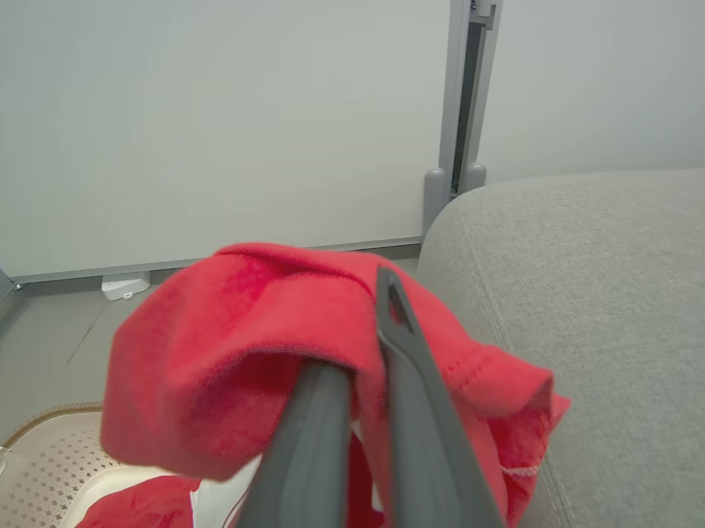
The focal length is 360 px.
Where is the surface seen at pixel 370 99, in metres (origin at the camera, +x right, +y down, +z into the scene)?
(0.029, -0.270, 0.581)

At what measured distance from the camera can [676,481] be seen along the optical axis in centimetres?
16.3

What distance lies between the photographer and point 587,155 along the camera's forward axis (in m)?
0.667

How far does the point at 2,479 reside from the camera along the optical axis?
1.350ft

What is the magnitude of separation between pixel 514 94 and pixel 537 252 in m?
0.413

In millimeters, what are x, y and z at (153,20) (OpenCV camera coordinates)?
(-276, -340, 497)

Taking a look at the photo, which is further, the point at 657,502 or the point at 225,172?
the point at 225,172

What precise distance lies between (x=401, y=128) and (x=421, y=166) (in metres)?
0.083

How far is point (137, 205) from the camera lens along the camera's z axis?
69.0 centimetres

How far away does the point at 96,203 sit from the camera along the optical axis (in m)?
0.681

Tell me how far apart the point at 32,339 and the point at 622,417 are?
38.95 inches

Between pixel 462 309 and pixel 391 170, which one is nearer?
pixel 462 309

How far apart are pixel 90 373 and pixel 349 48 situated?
723 mm

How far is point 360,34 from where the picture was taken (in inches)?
20.47

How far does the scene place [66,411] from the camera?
0.442 m

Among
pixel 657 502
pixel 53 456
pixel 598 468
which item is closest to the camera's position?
pixel 657 502

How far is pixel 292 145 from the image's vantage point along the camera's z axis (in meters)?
0.628

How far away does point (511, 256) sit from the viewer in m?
0.313

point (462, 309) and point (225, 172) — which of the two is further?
point (225, 172)

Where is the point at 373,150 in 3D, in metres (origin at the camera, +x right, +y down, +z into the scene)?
(0.037, -0.204, 0.640)

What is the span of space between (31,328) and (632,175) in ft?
3.634

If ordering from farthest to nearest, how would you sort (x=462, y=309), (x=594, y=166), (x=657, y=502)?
1. (x=594, y=166)
2. (x=462, y=309)
3. (x=657, y=502)

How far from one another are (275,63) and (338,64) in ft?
0.311
